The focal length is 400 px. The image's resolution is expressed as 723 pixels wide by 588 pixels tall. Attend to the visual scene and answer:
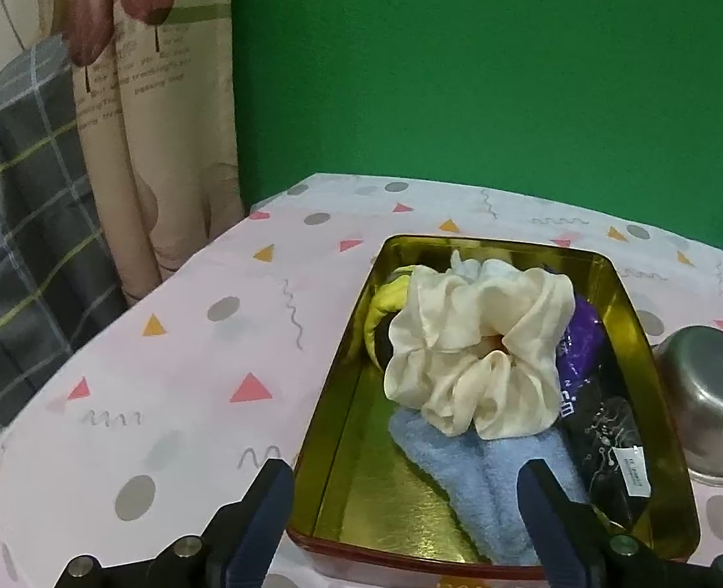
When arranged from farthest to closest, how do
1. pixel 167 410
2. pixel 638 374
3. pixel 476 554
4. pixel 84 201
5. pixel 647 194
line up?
pixel 84 201 → pixel 647 194 → pixel 167 410 → pixel 638 374 → pixel 476 554

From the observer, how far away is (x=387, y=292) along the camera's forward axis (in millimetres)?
264

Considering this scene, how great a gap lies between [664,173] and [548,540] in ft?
1.587

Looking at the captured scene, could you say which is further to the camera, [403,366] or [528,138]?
[528,138]

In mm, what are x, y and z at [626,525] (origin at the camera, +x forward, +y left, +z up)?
(108, -101, -85)

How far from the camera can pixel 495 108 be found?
1.451 ft

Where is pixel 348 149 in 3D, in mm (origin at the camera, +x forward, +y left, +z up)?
(571, 22, 216)

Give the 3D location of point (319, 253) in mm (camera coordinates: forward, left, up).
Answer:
(392, 41, 41)

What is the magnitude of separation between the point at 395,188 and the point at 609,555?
1.629 feet

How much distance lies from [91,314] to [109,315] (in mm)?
39

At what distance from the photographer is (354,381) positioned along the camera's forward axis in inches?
9.05

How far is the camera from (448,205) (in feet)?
1.505

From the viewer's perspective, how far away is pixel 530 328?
0.152 m

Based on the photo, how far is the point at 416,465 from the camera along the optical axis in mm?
196

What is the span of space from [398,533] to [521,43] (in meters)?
0.501

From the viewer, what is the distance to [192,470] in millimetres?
205

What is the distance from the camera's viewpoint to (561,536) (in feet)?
0.219

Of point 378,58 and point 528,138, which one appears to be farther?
point 378,58

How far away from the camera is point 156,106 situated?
1.261 ft

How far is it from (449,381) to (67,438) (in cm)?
28.0

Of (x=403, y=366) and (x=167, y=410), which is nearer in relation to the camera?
(x=403, y=366)

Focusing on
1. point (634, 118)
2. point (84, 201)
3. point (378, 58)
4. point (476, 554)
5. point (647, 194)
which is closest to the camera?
point (476, 554)

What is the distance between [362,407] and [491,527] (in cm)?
11.0
